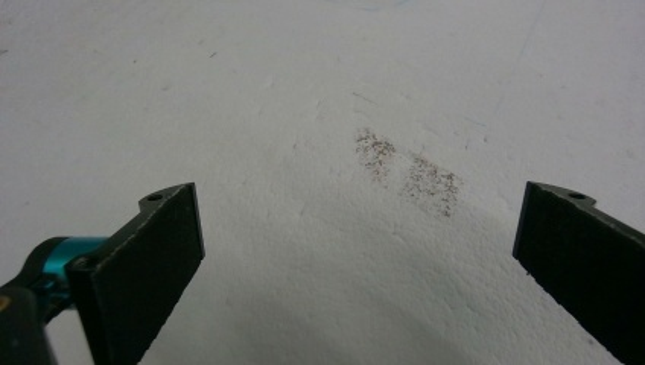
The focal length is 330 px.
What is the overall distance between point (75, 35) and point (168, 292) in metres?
0.202

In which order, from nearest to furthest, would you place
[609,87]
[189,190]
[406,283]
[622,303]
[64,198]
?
[622,303]
[189,190]
[406,283]
[64,198]
[609,87]

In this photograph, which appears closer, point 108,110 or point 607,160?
point 607,160

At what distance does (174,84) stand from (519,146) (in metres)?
0.175

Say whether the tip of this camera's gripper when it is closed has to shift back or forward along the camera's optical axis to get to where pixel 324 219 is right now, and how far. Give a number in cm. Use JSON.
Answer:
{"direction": "forward", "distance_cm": 2.2}

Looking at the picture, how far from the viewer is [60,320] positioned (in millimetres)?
119

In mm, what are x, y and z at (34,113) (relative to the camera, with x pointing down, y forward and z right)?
(-35, 166, -146)

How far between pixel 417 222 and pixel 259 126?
0.085 m

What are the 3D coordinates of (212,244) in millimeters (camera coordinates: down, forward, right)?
(25, 131, -44)

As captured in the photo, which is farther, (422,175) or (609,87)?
(609,87)

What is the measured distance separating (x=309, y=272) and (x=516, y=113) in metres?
0.125

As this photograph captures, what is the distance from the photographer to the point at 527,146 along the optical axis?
15.0 centimetres

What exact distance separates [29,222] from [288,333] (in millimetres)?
119

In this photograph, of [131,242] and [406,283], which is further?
[406,283]

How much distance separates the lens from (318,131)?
15.7 centimetres

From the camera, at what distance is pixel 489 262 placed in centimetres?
12.4

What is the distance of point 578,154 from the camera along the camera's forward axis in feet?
0.482

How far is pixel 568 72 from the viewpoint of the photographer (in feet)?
0.566

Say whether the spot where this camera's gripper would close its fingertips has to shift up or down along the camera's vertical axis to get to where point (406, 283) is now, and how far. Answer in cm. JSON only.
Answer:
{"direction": "down", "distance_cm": 3.1}

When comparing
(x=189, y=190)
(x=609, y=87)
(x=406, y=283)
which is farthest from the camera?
(x=609, y=87)

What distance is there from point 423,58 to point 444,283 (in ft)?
0.399

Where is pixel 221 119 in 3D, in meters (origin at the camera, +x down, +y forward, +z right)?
(-0.031, 0.163, -0.050)

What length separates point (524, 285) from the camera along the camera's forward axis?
0.393 ft

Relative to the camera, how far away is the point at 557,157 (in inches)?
5.76

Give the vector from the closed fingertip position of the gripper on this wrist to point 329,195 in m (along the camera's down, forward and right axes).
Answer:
(-0.001, 0.028, -0.006)

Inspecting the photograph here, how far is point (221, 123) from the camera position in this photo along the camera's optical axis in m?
0.162

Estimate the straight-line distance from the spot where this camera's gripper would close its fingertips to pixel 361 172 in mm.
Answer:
36
